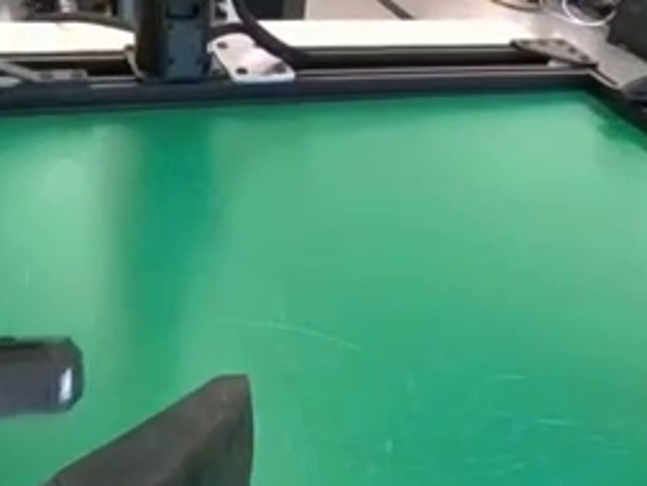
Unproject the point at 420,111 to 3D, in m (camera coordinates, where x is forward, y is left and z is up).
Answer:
(0.684, -0.082, 0.108)

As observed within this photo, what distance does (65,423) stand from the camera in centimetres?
35.9

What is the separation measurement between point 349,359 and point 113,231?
167 mm

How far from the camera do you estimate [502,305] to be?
461 mm

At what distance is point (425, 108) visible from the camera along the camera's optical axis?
0.69m

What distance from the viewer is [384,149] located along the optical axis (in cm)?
61.6

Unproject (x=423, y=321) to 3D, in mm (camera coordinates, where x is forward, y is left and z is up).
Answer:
(442, -54, -42)

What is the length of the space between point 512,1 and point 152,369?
3834 millimetres

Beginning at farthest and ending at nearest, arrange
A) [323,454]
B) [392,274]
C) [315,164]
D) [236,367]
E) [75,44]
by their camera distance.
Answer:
[75,44], [315,164], [392,274], [236,367], [323,454]

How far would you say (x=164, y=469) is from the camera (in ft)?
0.25

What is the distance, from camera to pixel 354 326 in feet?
1.42

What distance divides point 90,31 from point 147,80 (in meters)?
0.11

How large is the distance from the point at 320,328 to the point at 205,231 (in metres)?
0.11

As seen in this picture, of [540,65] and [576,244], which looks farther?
[540,65]

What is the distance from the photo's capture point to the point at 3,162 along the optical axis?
54.5 cm

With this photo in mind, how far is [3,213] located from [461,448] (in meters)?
0.30

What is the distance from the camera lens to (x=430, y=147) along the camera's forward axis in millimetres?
629

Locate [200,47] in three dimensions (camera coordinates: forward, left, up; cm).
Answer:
(62.5, 8.9, 14.4)

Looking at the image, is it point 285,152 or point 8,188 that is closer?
point 8,188

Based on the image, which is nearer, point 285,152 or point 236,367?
point 236,367

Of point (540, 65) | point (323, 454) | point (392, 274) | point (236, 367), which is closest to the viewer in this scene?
point (323, 454)

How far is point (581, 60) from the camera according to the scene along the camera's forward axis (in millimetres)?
771

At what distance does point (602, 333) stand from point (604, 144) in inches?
10.48
